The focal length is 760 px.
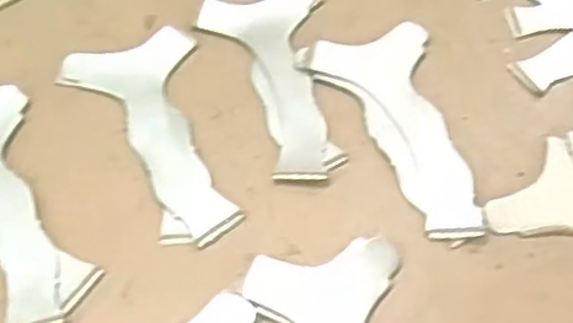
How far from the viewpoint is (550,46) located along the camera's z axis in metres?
0.570

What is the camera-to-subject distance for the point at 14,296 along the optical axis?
0.445 m

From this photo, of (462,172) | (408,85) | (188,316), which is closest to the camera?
(188,316)

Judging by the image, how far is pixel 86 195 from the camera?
1.598ft

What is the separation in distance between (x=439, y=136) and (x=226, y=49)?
0.172 m

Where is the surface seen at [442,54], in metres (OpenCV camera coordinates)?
(0.116, -0.080, 0.563)

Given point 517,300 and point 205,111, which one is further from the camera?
point 205,111

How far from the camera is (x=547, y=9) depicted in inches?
23.47

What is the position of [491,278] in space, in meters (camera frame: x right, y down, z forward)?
(0.122, 0.069, 0.450)

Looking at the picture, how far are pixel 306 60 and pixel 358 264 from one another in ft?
0.560

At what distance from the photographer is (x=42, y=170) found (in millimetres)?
497

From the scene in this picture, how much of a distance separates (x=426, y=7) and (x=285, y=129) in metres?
0.166

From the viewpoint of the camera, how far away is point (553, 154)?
0.504m

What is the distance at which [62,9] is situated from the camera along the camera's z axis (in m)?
0.597

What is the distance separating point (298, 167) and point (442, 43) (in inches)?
6.25

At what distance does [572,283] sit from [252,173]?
20.8cm

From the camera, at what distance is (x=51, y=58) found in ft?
1.835

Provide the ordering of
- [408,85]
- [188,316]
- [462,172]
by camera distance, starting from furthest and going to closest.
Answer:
[408,85]
[462,172]
[188,316]

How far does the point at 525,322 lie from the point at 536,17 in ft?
0.873

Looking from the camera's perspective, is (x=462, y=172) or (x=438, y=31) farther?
(x=438, y=31)

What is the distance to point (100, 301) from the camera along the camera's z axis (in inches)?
17.55

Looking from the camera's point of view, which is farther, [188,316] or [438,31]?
[438,31]

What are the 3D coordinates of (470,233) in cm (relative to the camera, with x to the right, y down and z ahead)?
(11.4, 4.5, 46.8)
